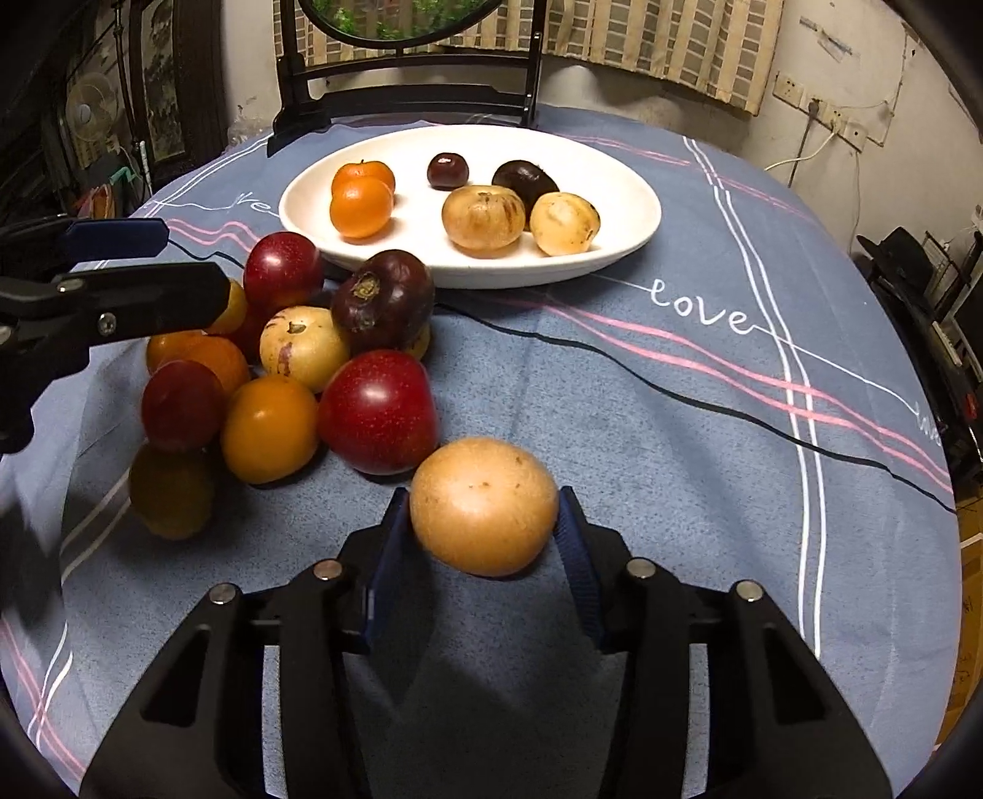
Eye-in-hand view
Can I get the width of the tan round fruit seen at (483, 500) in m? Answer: 0.043
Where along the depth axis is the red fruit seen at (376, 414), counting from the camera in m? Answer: 0.109
